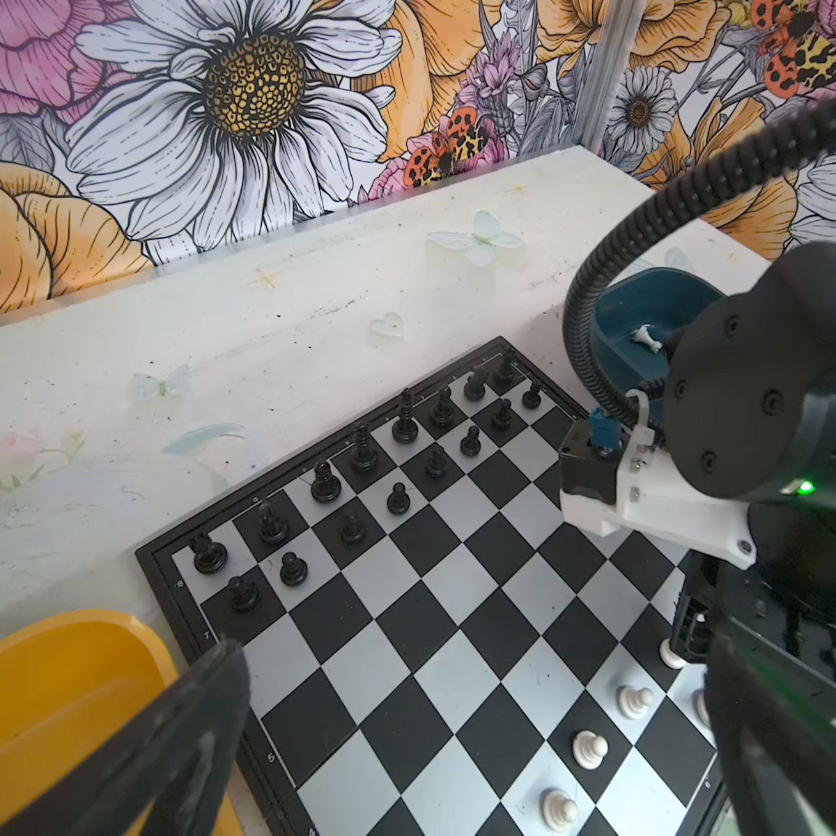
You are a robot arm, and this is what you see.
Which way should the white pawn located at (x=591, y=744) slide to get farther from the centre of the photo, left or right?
right
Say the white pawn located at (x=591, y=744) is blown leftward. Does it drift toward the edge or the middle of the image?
the middle
